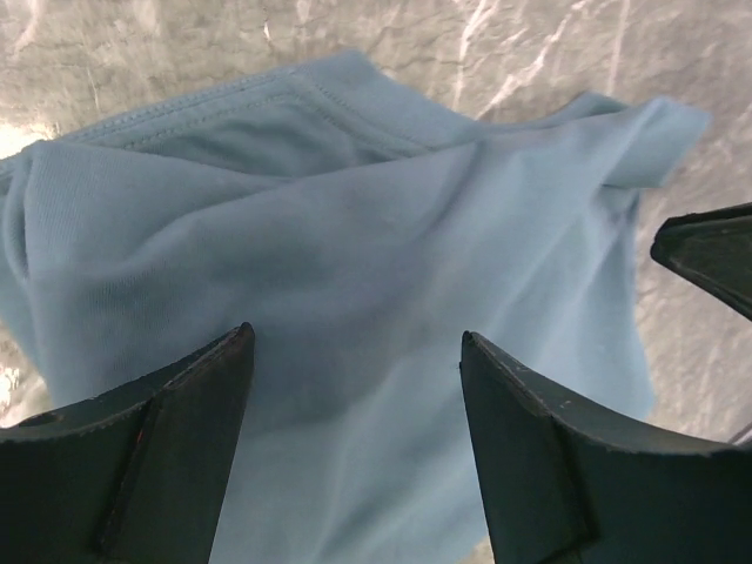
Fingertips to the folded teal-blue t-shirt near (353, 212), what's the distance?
4.8 cm
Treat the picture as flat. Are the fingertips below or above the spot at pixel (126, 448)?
above
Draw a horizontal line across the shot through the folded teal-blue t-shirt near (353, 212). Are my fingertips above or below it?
below
